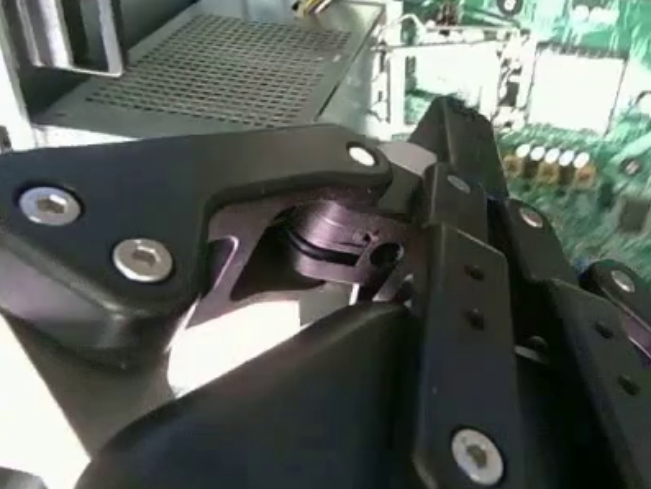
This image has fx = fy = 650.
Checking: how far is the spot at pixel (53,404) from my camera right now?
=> 0.072 m
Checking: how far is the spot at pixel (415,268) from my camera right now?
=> 0.097 m
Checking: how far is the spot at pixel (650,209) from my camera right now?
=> 0.288 m
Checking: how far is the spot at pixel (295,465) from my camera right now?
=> 0.065 m
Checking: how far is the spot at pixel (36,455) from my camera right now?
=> 0.077 m
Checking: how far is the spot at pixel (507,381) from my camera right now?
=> 0.075 m
